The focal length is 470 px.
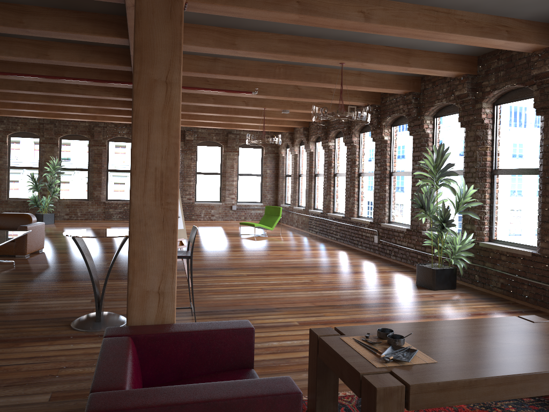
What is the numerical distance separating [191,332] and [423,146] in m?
6.59

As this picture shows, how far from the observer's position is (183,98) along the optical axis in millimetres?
10157

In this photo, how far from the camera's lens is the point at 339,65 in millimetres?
6616

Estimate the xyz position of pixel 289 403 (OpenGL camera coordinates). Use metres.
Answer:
(0.06, -0.91, -1.97)

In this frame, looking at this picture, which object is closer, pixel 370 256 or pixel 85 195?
pixel 370 256

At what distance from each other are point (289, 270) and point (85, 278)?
317 centimetres

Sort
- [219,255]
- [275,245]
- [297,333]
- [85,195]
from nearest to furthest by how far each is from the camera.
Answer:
[297,333] → [219,255] → [275,245] → [85,195]

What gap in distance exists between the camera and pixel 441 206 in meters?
7.32

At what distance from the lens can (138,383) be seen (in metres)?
2.32

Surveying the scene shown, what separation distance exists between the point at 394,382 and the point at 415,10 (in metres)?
4.04

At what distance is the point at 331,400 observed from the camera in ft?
9.52

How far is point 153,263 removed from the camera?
2903 mm

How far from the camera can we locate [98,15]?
5556mm

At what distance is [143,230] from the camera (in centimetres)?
289

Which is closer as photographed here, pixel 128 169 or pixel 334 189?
pixel 334 189

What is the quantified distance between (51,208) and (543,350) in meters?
15.3

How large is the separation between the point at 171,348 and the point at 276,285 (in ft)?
13.5

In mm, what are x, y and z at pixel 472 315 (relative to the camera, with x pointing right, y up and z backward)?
(2276, -1512, -5456)

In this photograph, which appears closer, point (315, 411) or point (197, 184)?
point (315, 411)

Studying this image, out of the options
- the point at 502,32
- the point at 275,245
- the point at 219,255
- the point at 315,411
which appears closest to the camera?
the point at 315,411

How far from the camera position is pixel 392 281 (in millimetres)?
7281

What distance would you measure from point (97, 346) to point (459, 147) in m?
6.09

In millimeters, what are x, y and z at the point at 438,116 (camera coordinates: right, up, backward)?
(2833, 1170, -8187)
